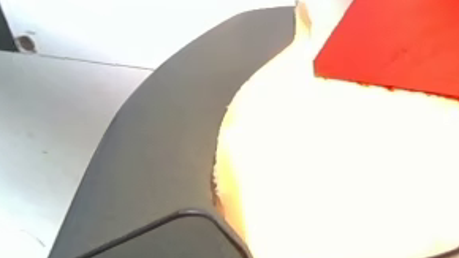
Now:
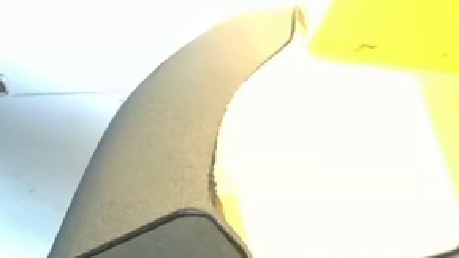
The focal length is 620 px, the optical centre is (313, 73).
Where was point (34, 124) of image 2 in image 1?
[57, 87]
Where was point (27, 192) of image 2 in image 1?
[37, 153]
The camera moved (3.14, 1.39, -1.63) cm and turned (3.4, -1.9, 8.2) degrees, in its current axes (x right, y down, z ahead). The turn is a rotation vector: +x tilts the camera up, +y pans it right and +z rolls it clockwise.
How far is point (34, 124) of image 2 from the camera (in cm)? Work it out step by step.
Match in image 1: (57, 87)
Lens distortion: small
Without the rotation = (57, 87) rotated by (-3.4, 1.9, -8.2) degrees = (87, 158)
Shift in x = 87 − 34 = 53 px
Pixels from centre = 87 − 313 = -226 px
Depth = (focal length × move right − pixels from centre × move ahead) / shift = (620 × 3.14 − (-226) × (-1.63)) / 53 = (1946.8 − 368.38) / 53 = 1578.42 / 53 = 29.8 cm
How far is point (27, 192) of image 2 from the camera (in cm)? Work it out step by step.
Match in image 1: (37, 153)
Lens distortion: small
Without the rotation = (37, 153) rotated by (-3.4, 1.9, -8.2) degrees = (75, 226)
Shift in x = 75 − 27 = 48 px
Pixels from centre = 75 − 313 = -238 px
Depth = (focal length × move right − pixels from centre × move ahead) / shift = (620 × 3.14 − (-238) × (-1.63)) / 48 = (1946.8 − 387.94) / 48 = 1558.86 / 48 = 32.5 cm
